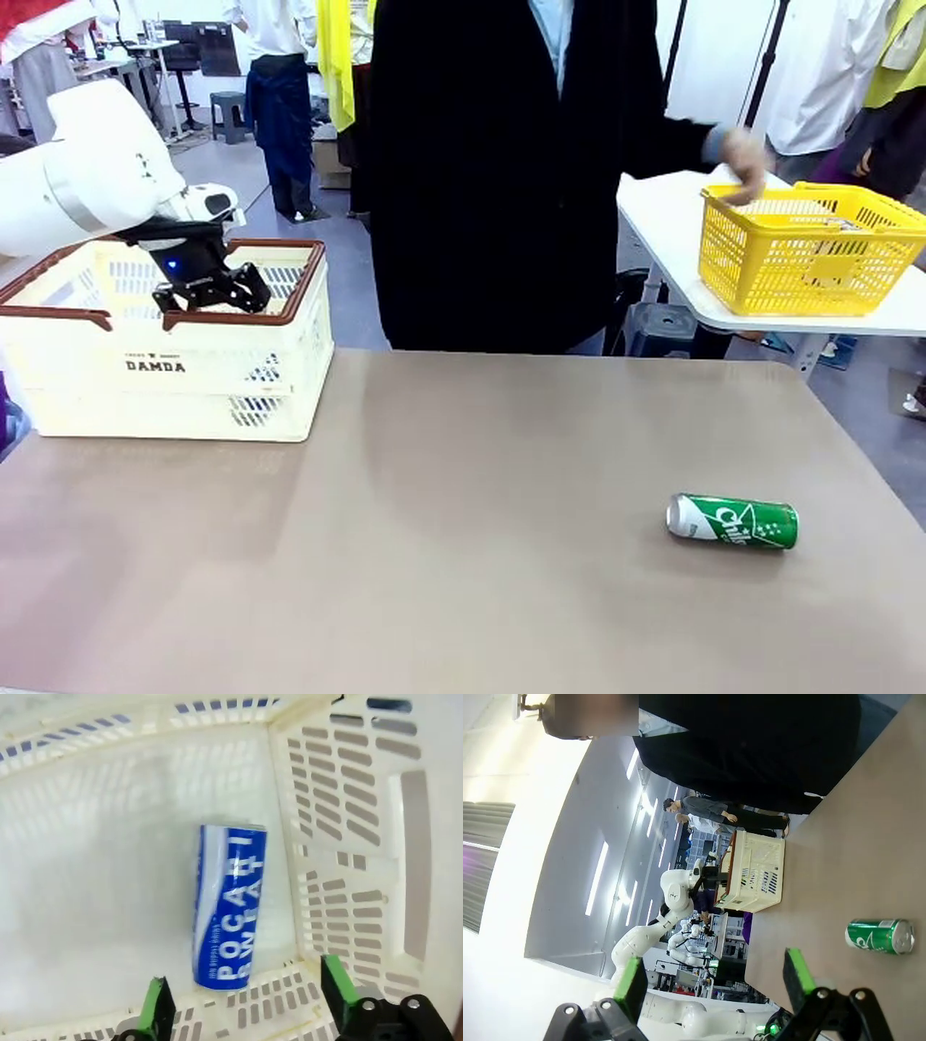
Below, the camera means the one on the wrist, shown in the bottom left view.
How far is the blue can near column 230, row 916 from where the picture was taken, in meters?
Looks like 0.218 meters.
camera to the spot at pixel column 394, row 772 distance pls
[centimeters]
It's 13.7 centimeters away.
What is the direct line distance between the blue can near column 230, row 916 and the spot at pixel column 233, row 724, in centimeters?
16.2 centimeters
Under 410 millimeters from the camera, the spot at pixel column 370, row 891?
Yes
